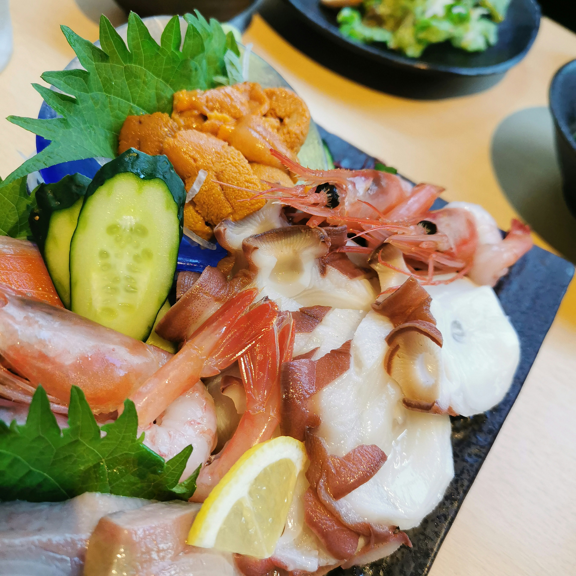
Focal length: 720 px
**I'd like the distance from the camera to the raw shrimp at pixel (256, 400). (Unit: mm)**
231

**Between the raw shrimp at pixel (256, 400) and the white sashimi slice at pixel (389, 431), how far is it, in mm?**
48

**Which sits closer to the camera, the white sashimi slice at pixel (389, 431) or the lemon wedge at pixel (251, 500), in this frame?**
lemon wedge

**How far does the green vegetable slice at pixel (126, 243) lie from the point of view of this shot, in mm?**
233

